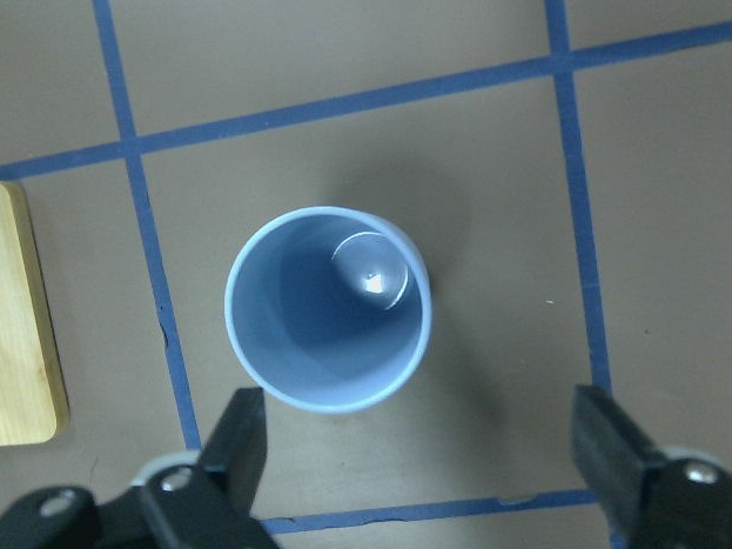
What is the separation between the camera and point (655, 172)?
30.1 centimetres

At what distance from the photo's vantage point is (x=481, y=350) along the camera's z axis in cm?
32.9

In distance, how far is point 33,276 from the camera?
1.165ft

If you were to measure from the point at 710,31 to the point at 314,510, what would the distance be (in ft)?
1.192

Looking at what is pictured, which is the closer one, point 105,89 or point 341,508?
point 105,89

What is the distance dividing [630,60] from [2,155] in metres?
0.376

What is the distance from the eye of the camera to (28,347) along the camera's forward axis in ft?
1.173

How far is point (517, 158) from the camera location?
1.024 feet

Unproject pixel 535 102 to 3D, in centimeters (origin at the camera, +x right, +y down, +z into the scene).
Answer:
(9.6, -9.7, 30.7)

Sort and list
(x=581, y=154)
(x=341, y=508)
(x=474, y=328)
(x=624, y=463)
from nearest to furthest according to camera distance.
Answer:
(x=624, y=463)
(x=581, y=154)
(x=474, y=328)
(x=341, y=508)

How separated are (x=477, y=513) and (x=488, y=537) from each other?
0.018m

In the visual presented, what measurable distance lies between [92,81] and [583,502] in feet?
1.300

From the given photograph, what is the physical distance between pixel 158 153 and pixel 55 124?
2.60 inches

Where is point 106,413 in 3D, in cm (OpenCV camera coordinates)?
(-17.2, 9.2, 36.3)

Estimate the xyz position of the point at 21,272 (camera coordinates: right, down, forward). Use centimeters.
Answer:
(-22.0, -0.2, 34.9)

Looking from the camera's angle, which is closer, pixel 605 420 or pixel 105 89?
pixel 605 420

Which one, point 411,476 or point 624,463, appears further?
point 411,476

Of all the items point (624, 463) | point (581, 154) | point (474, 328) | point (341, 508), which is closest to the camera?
point (624, 463)

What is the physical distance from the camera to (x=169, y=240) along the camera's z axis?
0.342 m

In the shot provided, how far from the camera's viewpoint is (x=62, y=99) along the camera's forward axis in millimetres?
333

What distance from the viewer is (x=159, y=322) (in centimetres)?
35.1

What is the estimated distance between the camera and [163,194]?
1.109 ft

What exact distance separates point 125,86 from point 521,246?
0.255 m
